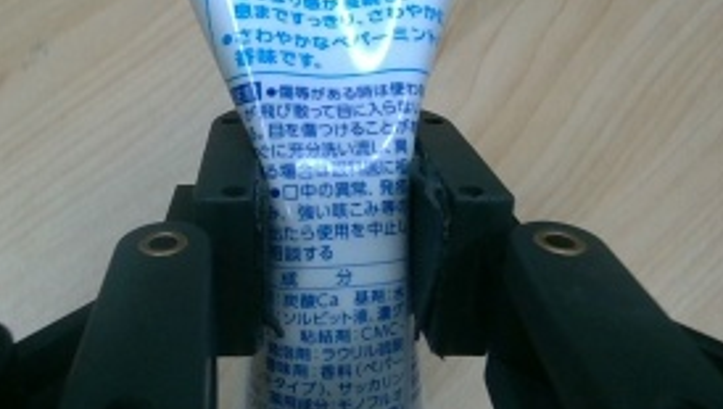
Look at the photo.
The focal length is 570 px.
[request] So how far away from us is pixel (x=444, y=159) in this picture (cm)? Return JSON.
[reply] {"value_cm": 9.3}
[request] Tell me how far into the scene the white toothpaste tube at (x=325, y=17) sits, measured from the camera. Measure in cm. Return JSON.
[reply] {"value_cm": 8.9}
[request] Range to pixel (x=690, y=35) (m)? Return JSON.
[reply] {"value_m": 0.247}
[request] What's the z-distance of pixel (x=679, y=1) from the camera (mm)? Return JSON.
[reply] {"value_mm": 254}
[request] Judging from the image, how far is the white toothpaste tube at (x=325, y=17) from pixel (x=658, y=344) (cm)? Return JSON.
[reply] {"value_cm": 6.1}
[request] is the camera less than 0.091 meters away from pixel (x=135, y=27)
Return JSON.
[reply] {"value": false}
